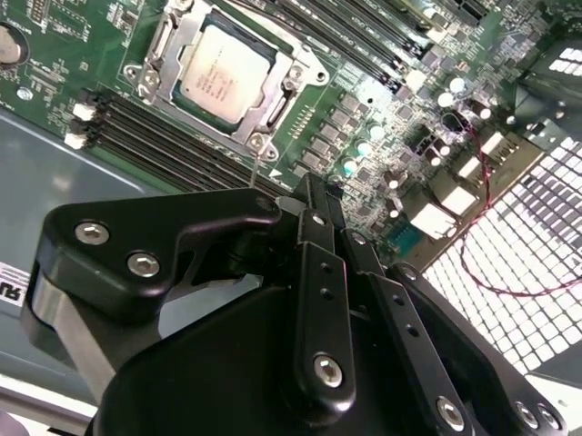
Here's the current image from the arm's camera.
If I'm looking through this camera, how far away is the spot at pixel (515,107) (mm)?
208mm

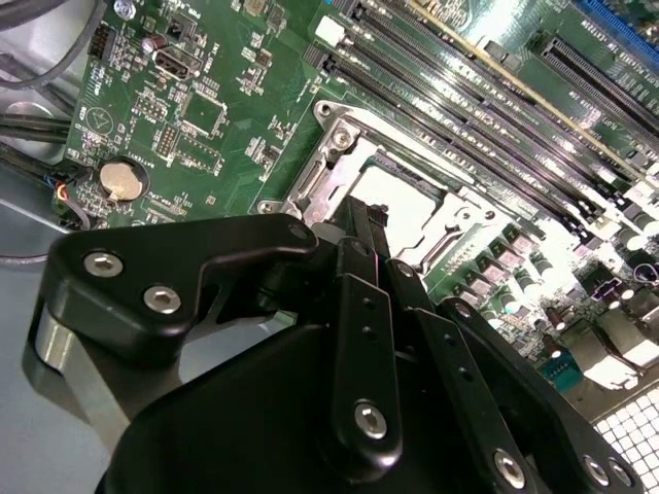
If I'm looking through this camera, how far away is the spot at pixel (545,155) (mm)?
178mm

